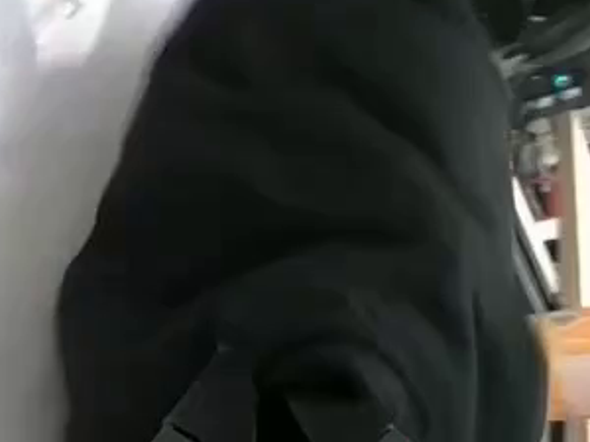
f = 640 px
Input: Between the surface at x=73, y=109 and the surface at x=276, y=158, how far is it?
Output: As the crow flies, the surface at x=276, y=158 to the surface at x=73, y=109 is 0.102 metres.
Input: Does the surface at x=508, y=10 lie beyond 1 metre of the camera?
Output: no
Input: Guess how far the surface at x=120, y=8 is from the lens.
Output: The picture puts the surface at x=120, y=8 at a depth of 0.252 metres.
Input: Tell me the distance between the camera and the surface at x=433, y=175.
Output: The distance from the camera to the surface at x=433, y=175 comes out to 0.150 metres.
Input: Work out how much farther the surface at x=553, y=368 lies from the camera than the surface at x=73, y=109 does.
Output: The depth of the surface at x=553, y=368 minus the depth of the surface at x=73, y=109 comes out to 0.287 metres.
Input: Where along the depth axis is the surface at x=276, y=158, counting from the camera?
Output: The distance from the camera to the surface at x=276, y=158 comes out to 0.149 metres.
